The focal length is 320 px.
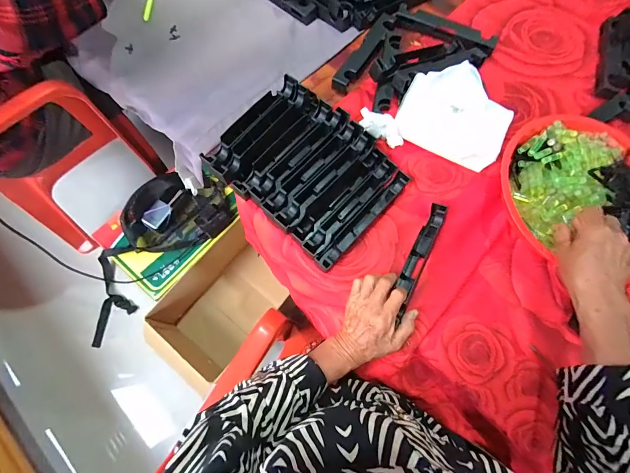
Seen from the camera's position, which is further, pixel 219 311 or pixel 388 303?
pixel 219 311

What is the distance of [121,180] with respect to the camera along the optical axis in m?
1.057

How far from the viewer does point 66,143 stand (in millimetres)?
740

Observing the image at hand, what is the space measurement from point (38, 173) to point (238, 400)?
2.503 feet

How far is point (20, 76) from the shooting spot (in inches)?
24.89

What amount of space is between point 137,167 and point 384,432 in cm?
110.5

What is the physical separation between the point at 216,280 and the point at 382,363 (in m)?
0.639

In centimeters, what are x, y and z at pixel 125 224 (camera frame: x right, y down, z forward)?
(-51.9, -3.2, 88.9)

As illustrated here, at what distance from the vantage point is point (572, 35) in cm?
66.2

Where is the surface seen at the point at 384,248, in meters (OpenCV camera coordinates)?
(0.104, 0.017, 0.486)

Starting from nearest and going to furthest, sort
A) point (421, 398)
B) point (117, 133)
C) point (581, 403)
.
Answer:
point (581, 403)
point (421, 398)
point (117, 133)

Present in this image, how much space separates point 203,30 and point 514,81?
60.1 centimetres

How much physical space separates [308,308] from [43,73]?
769 mm

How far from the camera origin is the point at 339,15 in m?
0.611

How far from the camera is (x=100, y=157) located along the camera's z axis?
39.52 inches

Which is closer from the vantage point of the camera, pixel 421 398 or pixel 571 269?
pixel 571 269

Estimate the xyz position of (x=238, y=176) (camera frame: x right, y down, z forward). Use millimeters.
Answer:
(-112, -88, 480)

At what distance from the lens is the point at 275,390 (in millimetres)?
383

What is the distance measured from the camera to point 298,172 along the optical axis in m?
0.479

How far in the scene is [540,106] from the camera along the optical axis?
0.602 m

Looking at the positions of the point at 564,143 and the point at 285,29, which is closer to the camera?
the point at 564,143

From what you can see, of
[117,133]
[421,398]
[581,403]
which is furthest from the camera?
[117,133]

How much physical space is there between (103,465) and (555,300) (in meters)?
1.183
